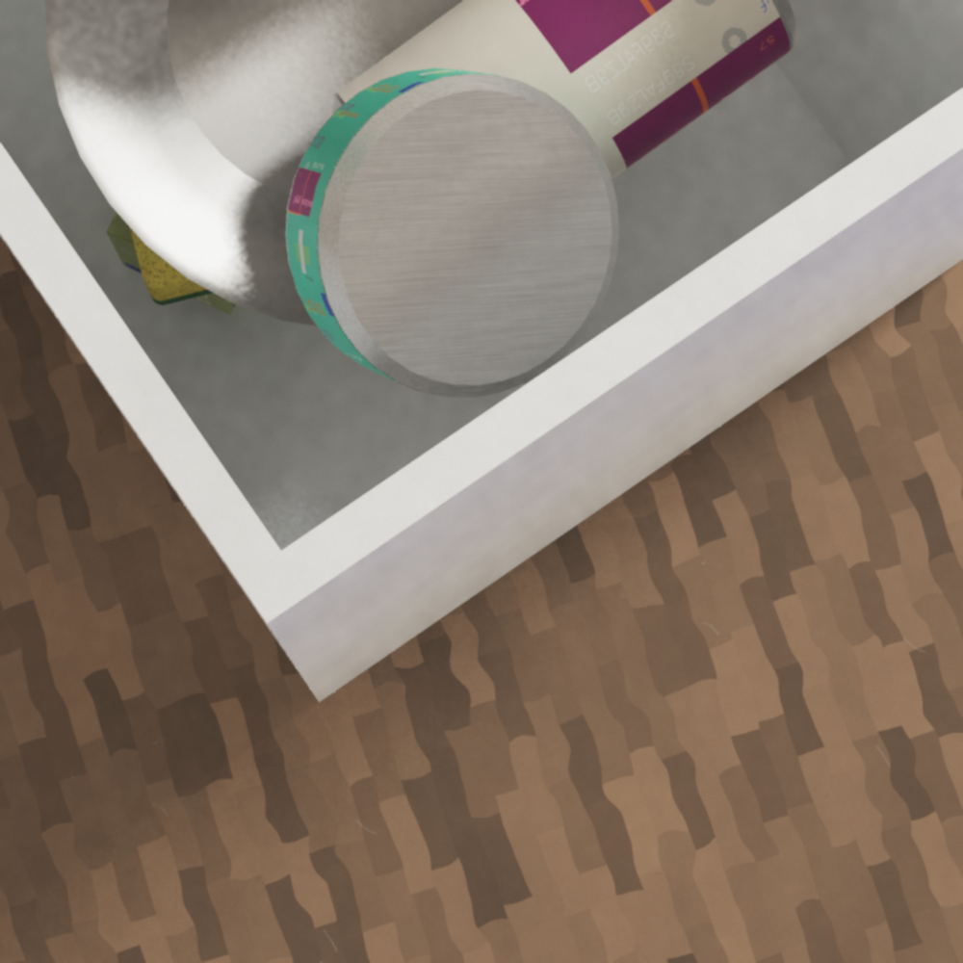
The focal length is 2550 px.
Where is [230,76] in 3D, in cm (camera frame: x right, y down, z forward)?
(-7.4, -11.9, 75.1)

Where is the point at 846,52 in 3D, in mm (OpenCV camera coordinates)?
(113, -133, 792)

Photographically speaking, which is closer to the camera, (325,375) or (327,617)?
(327,617)

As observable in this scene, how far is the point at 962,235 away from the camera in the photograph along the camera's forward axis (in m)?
0.793

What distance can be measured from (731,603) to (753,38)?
0.204m

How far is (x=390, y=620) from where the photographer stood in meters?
0.754

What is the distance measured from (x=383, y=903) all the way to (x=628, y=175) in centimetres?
25.3

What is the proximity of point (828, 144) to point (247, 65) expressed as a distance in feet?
0.698

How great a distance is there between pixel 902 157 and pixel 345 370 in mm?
263

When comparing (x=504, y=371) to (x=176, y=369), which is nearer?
(x=504, y=371)

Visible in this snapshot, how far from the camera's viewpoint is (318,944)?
81.3 cm

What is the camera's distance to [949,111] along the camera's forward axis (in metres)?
0.633

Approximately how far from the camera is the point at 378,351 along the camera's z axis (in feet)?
2.168

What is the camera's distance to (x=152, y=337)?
33.22 inches

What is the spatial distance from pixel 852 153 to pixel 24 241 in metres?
0.327

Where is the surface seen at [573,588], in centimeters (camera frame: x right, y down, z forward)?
(3.0, 3.5, 83.3)

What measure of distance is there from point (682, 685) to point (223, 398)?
17.7cm

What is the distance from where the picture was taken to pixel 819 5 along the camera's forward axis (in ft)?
2.587

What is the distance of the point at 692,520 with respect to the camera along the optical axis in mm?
837

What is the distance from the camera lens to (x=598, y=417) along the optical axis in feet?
2.135
